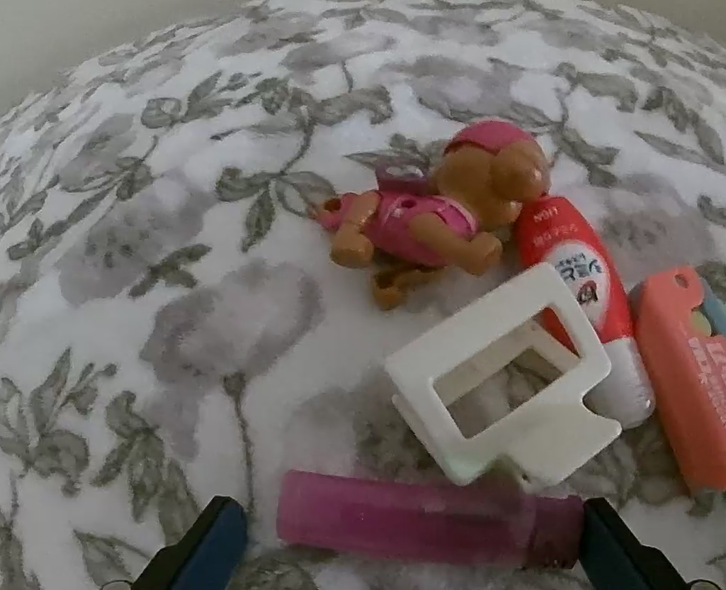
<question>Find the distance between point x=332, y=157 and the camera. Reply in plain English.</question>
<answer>The camera is separated from point x=332, y=157 by 0.152 meters.</answer>
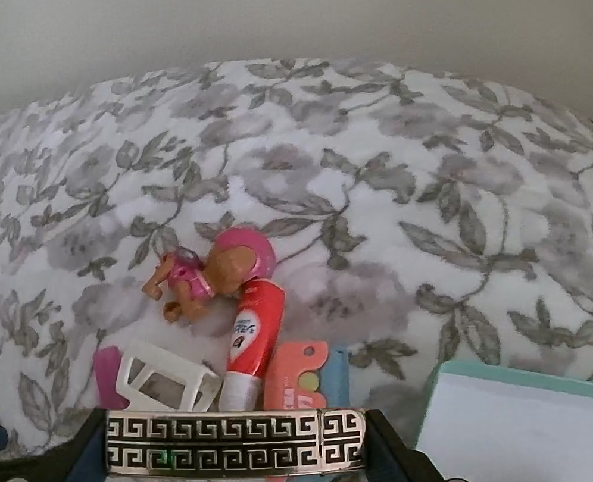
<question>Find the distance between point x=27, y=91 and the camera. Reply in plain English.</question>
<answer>The camera is separated from point x=27, y=91 by 0.532 meters.</answer>
